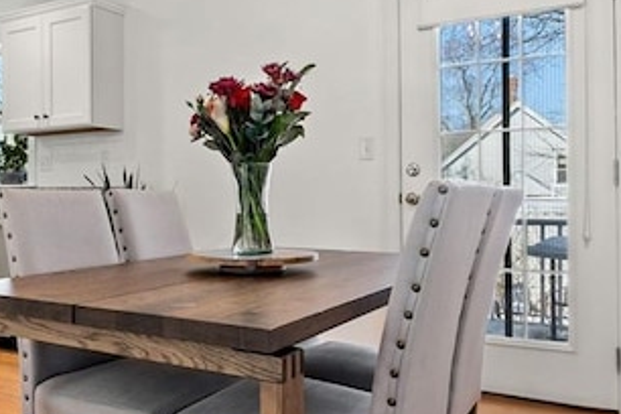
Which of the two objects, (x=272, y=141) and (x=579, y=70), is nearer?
(x=272, y=141)

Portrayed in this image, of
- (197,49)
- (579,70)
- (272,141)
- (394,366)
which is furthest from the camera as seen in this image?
(197,49)

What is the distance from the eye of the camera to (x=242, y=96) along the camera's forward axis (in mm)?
1856

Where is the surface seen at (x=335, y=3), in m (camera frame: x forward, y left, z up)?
(3.83, -0.12, 1.10)

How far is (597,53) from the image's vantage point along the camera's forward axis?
3.30 meters

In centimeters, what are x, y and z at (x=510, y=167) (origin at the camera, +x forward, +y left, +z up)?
(349, -91, 19)

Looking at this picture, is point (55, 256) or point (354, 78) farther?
point (354, 78)

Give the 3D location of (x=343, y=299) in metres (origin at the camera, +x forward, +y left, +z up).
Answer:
(1.51, -0.06, -0.19)

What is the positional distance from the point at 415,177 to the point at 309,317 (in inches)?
95.3

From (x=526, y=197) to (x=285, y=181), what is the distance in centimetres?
124

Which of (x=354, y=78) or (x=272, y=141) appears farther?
(x=354, y=78)

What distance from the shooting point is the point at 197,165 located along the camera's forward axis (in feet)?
14.0

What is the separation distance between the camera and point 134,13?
4.44 m

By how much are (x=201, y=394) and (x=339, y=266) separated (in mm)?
631

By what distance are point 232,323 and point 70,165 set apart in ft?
12.9

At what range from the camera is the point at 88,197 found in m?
2.19

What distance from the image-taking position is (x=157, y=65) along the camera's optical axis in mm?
4370

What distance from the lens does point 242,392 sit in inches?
66.0

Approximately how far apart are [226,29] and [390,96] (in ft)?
3.67

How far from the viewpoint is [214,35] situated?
417 centimetres

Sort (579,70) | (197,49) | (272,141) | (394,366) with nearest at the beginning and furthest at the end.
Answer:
(394,366) < (272,141) < (579,70) < (197,49)

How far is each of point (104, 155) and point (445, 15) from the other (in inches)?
93.0

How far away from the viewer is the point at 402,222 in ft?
12.0
